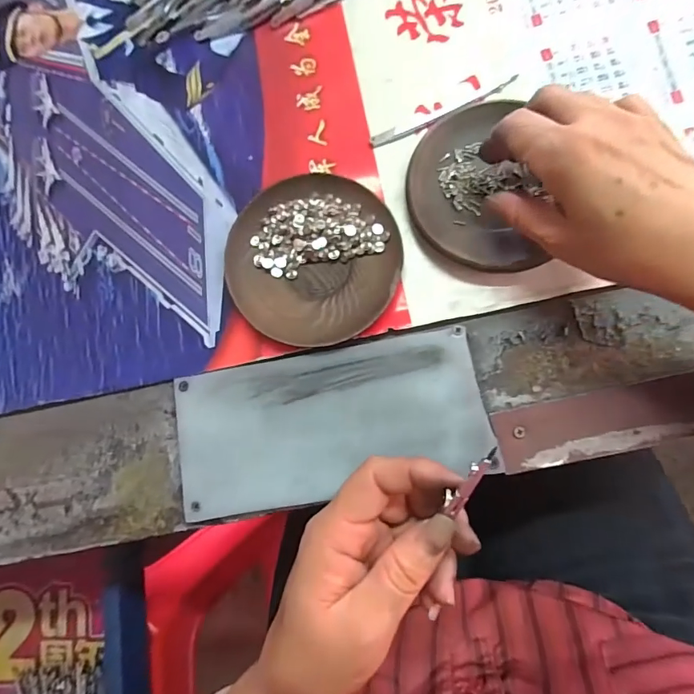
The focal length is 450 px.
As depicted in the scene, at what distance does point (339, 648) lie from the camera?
0.190 meters

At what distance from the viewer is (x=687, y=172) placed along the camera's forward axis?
0.199m

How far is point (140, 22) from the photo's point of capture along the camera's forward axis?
353 millimetres

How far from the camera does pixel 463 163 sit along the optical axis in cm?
30.4

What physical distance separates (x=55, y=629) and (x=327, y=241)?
0.504 meters

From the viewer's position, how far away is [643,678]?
8.94 inches

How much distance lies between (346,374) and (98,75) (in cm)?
30.8

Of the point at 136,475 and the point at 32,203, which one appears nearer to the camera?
the point at 136,475

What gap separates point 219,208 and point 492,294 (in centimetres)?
20.0

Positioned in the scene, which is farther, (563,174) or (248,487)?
(248,487)

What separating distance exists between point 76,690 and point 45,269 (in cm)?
40.7

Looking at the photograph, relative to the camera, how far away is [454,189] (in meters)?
0.302

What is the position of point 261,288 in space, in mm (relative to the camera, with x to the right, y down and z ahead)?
(-58, -40, 306)

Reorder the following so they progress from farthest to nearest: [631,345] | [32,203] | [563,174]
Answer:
[32,203]
[631,345]
[563,174]

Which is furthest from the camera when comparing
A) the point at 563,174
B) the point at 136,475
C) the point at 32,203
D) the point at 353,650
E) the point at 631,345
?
the point at 32,203

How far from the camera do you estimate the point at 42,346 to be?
1.084 feet

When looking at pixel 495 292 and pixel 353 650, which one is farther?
pixel 495 292

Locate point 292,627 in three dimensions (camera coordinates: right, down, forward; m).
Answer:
(-0.024, 0.123, 0.199)

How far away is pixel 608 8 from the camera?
0.314 metres

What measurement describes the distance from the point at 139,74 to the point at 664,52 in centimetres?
37.8

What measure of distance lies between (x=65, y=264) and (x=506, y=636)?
16.01 inches

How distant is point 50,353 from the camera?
0.329m

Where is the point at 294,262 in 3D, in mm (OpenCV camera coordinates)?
(-36, -57, 308)
